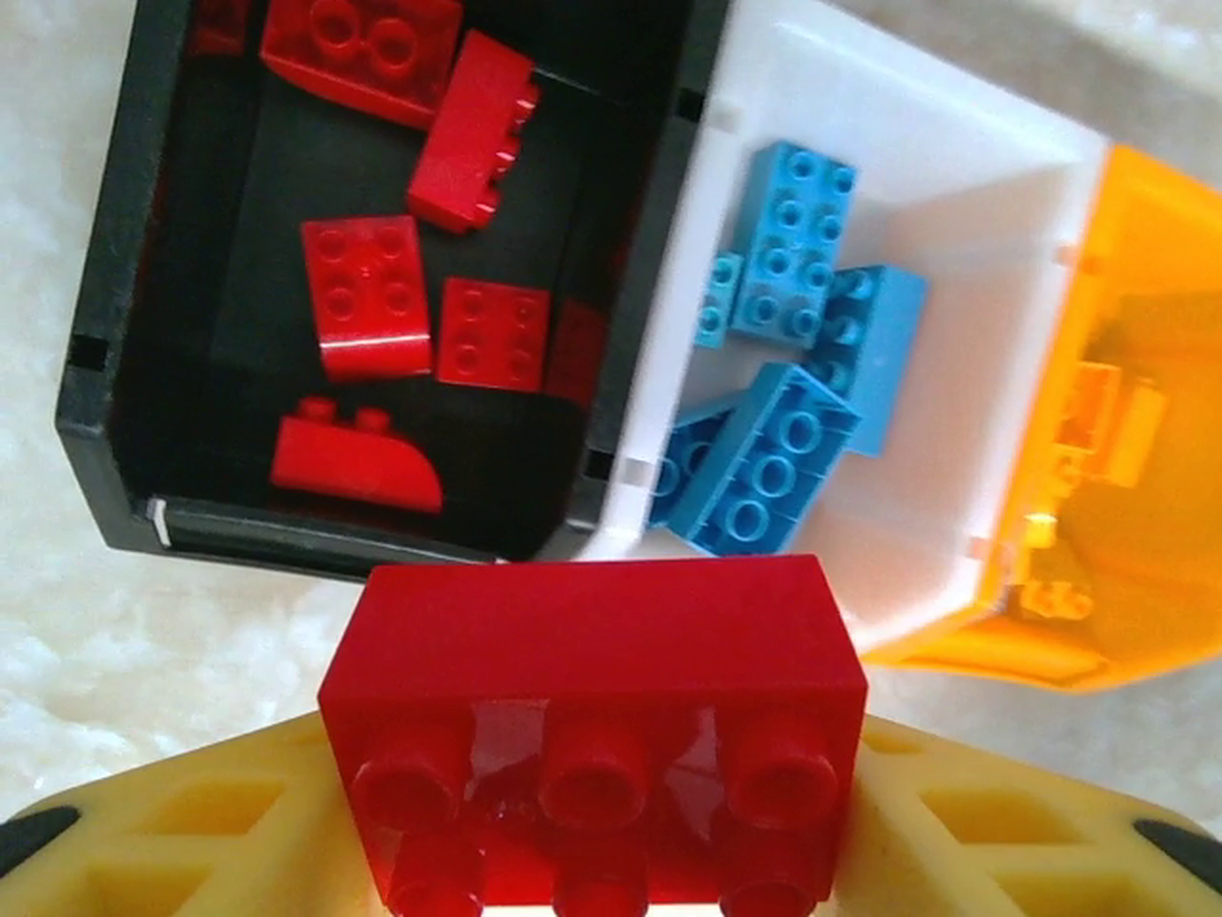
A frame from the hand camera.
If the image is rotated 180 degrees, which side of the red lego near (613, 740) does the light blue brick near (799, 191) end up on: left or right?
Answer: left
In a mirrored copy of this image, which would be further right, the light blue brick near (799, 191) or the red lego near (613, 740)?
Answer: the red lego
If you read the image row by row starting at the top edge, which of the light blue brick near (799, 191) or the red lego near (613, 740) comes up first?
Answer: the light blue brick
